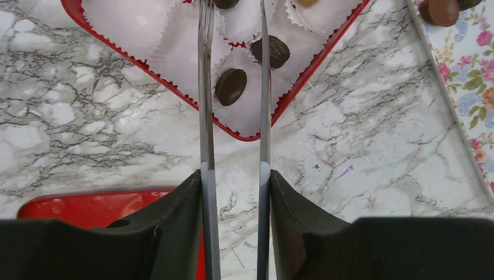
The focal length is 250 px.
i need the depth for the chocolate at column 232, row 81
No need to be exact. Close to 23 cm.
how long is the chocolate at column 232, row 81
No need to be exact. My estimate is 4 cm.
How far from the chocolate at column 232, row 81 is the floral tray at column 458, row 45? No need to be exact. Close to 24 cm.
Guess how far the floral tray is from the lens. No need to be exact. Depth: 26 cm.
